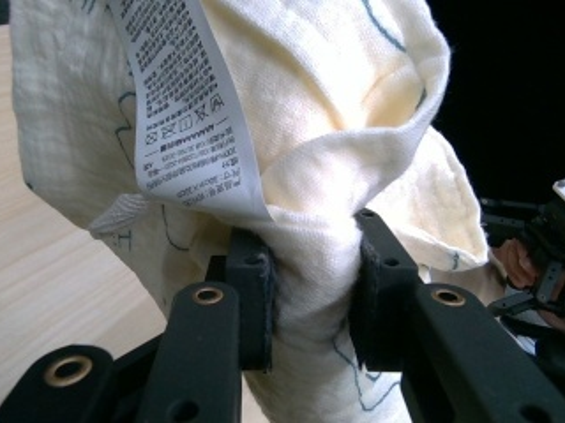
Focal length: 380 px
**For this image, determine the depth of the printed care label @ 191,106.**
About 3.4 inches.

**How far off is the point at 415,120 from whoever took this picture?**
About 3.5 inches.

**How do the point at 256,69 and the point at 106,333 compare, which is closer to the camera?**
The point at 256,69.

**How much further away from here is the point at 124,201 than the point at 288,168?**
About 0.8 inches.

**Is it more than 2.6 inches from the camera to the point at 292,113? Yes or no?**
Yes.

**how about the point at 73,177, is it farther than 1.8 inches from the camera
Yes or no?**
Yes.

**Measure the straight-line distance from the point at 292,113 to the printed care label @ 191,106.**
About 0.9 inches.

